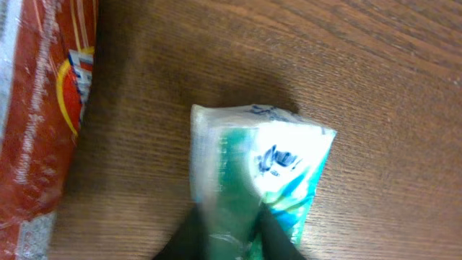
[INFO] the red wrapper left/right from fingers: left: 2 in
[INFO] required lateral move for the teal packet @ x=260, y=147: right
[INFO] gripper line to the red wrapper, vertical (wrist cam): up: 3 in
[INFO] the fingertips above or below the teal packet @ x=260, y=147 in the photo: below
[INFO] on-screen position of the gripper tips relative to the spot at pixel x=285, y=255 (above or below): above
